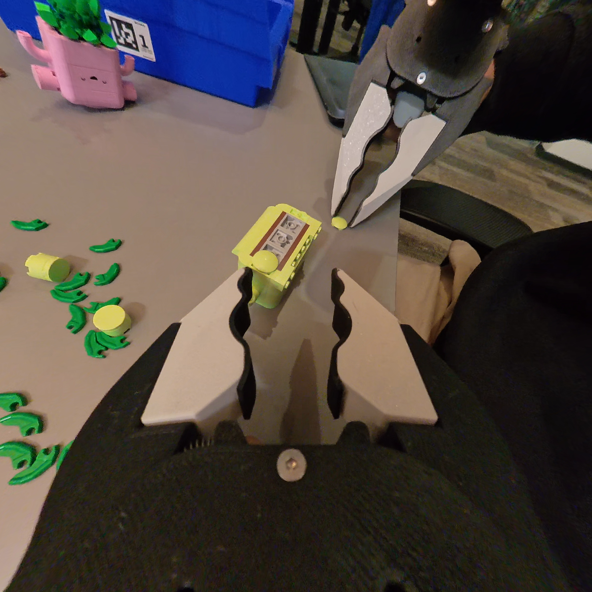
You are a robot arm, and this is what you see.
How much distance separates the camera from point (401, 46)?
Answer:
Approximately 17.8 cm
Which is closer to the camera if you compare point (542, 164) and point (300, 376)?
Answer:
Point (300, 376)
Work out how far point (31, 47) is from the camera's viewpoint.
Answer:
Approximately 19.5 cm
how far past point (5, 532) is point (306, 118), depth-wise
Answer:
Approximately 21.7 cm
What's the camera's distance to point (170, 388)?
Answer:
Approximately 6.9 cm
